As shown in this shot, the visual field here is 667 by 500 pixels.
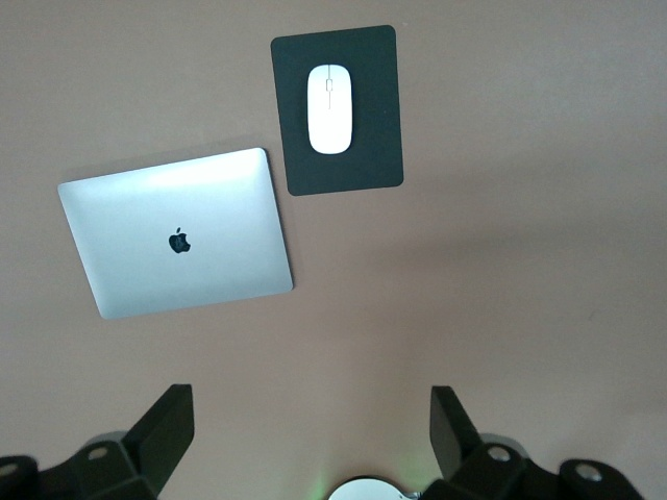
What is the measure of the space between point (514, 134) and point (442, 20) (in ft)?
0.586

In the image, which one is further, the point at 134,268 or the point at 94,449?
the point at 134,268

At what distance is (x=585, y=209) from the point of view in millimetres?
578

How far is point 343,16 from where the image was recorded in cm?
51.7

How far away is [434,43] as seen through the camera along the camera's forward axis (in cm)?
52.4

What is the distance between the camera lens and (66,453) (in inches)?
27.00

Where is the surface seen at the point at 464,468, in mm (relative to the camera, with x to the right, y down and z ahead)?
(32, 54, 102)

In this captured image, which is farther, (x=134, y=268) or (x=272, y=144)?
(x=134, y=268)

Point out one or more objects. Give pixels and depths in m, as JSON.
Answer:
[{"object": "mouse", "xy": [330, 108], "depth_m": 0.524}]

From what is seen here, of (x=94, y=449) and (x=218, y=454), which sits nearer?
(x=94, y=449)

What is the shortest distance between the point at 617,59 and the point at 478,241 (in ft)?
0.966

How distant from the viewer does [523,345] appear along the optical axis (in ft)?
2.077

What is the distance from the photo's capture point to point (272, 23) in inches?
20.43

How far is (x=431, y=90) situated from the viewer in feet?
1.768

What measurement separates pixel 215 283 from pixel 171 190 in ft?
0.487

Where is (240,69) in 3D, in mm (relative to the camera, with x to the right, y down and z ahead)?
(-128, -246, 533)

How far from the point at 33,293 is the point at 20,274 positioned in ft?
0.110

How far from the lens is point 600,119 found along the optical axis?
54.7 cm
